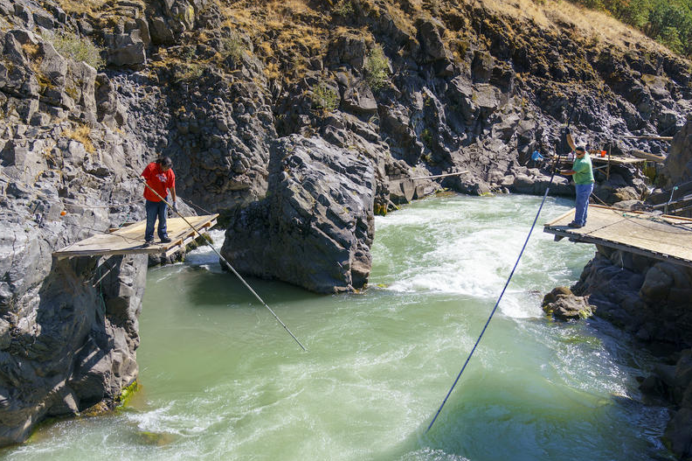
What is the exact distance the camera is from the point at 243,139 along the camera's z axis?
2227 cm

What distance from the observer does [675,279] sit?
11530 mm

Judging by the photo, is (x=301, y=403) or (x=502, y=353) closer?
(x=301, y=403)

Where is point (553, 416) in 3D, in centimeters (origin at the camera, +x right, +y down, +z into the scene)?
(385, 344, 928)

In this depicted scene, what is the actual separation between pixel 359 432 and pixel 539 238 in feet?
45.2

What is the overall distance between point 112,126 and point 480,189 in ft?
62.4

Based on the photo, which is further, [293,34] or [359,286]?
[293,34]

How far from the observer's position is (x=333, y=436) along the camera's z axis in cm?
868

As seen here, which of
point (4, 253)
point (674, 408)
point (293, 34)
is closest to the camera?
point (4, 253)

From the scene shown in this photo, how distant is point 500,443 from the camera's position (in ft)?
28.3

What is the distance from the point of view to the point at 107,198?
11.9m

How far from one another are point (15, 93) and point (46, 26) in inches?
290

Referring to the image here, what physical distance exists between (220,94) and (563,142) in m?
23.7

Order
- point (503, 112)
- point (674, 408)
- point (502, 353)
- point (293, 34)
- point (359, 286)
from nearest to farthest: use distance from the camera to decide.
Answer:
point (674, 408)
point (502, 353)
point (359, 286)
point (293, 34)
point (503, 112)

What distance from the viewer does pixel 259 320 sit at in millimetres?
12983

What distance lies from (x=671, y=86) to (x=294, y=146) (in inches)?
1467

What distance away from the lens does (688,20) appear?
157ft

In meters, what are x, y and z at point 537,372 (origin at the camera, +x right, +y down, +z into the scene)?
(4.08, 3.00, 10.64)

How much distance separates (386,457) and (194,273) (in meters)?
9.67

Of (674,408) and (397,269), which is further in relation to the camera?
(397,269)

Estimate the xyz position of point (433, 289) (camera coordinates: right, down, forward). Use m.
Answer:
(2.58, 1.71, 14.75)

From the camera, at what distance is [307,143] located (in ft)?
55.6

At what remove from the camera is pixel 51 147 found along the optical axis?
11261 mm
